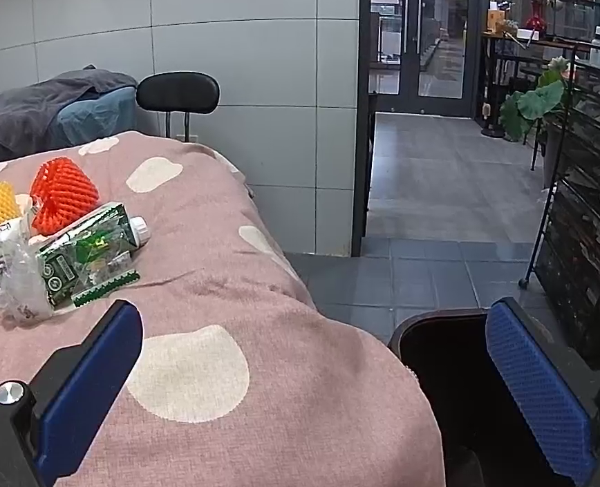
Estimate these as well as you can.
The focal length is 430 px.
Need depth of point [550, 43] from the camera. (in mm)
3198

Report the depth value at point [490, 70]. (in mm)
3682

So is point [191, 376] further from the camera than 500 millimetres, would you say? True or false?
false

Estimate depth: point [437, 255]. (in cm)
163.1

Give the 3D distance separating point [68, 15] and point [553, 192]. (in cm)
190.5

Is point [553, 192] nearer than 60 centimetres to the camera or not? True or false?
false

